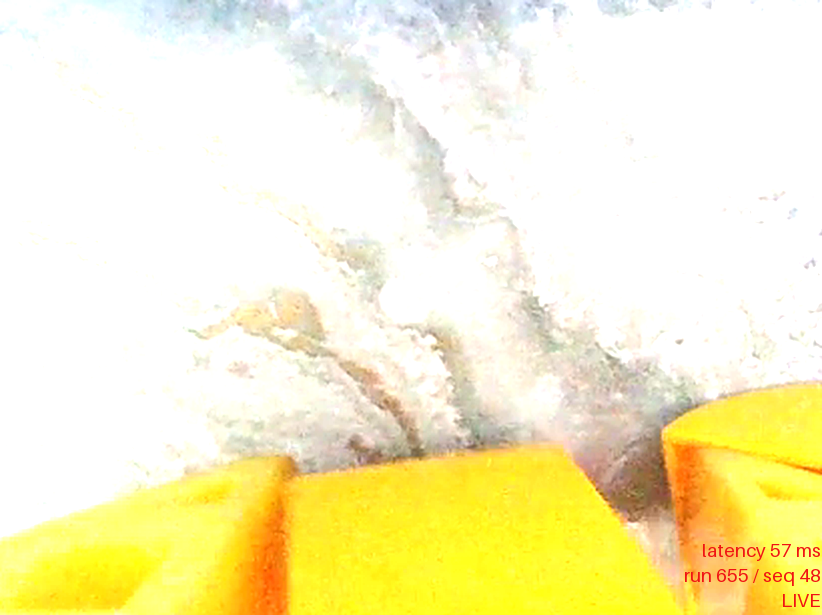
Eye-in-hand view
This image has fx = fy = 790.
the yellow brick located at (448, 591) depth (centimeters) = 7
